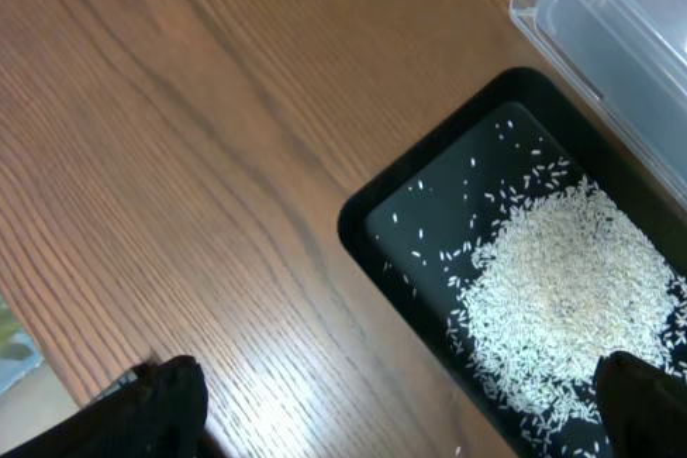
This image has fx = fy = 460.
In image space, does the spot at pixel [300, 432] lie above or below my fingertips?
below
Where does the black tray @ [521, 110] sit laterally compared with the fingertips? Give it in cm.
right 9.7cm
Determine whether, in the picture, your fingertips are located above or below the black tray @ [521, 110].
below
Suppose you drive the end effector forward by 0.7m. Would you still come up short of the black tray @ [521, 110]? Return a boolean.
false
